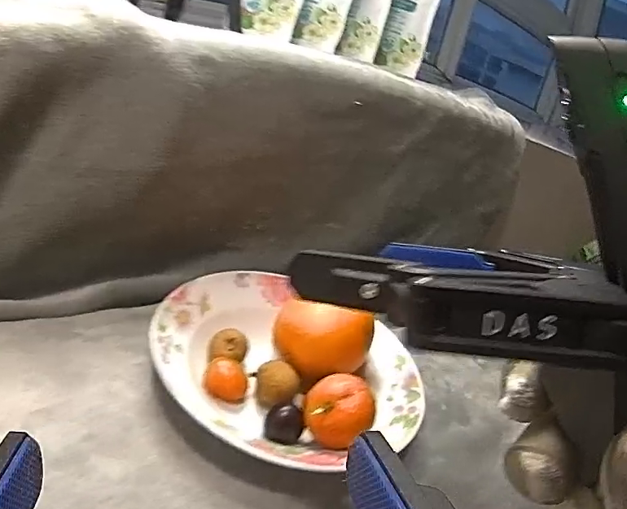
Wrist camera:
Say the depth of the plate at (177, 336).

approx. 29.3cm

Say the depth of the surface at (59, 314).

approx. 30.8cm

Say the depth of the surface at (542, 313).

approx. 12.2cm

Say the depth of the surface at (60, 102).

approx. 25.2cm

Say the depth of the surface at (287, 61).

approx. 32.8cm

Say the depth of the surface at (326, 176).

approx. 39.4cm

